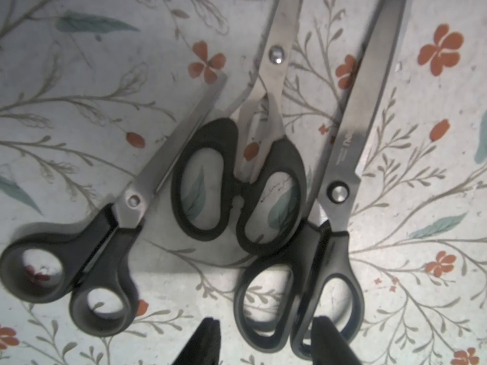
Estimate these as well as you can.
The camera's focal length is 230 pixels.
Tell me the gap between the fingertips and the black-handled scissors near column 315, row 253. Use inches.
around 1.5 in
